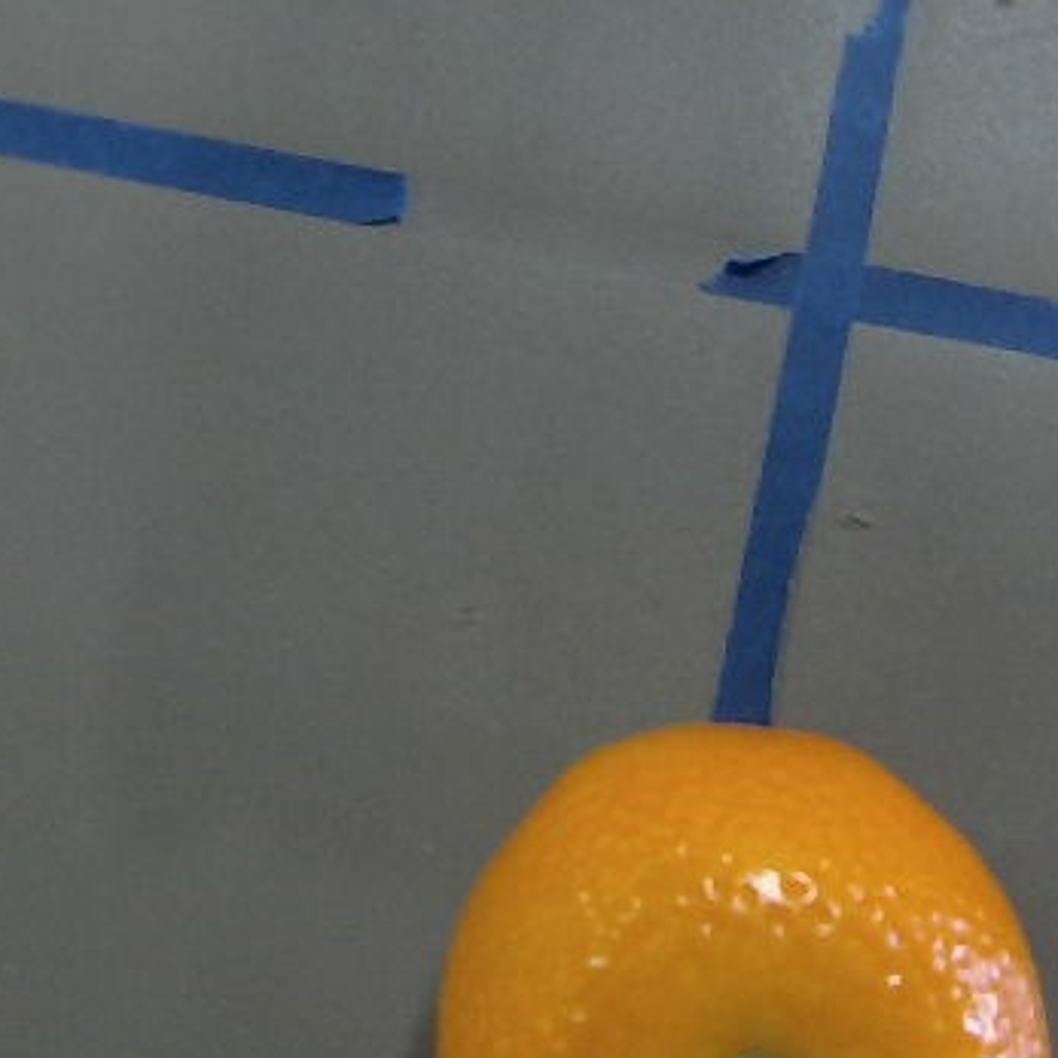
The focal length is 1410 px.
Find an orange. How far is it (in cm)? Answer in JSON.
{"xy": [721, 894], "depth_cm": 16.7}
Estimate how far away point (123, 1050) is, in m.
0.209
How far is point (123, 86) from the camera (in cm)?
24.2
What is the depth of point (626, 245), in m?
0.236
